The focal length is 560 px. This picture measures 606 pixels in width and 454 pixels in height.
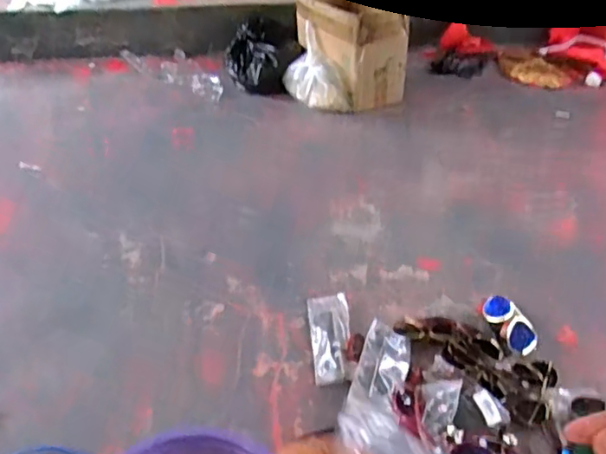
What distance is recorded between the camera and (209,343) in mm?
1017

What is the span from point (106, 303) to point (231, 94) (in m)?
0.863

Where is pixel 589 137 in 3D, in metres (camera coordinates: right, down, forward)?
(0.805, -0.252, 1.569)

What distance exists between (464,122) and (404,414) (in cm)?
99.9

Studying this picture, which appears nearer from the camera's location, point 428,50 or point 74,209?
point 74,209

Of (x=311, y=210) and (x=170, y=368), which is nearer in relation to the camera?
(x=170, y=368)

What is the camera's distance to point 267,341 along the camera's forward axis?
1.018 m

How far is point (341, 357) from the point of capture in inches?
38.46

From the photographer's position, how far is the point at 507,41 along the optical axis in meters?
1.963

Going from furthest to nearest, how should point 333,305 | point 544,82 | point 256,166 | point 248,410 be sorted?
point 544,82
point 256,166
point 333,305
point 248,410

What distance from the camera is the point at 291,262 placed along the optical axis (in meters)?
1.179

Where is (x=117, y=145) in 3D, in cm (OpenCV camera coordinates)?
(-51.1, -22.3, 153.6)

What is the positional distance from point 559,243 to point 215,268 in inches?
29.31

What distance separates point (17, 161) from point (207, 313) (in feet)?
2.656

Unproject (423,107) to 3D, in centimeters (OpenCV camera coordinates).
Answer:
(36.2, -36.0, 167.3)

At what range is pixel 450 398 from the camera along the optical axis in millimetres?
885

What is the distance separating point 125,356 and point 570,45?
1.744m

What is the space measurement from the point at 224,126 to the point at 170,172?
25.6cm

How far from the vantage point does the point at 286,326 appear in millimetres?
1045

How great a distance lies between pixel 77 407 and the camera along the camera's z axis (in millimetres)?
916

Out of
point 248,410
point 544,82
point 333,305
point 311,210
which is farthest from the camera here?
point 544,82

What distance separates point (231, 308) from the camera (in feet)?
3.556

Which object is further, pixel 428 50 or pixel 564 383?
pixel 428 50
